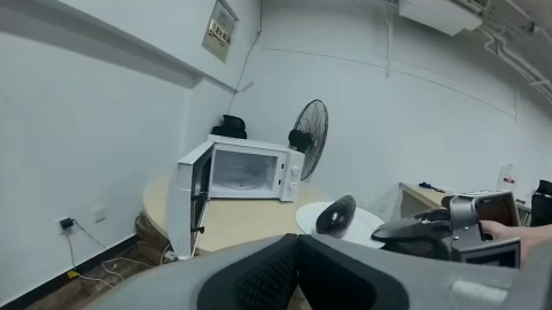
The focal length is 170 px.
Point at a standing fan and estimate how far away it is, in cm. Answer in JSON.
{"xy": [310, 130], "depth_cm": 168.4}
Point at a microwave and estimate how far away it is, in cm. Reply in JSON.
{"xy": [245, 171], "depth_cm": 98.6}
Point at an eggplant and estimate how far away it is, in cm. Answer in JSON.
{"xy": [336, 217], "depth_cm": 23.0}
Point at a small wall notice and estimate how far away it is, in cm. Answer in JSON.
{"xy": [222, 29], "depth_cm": 142.8}
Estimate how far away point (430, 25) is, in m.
1.659
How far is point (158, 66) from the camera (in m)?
1.007
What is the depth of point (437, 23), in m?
1.563
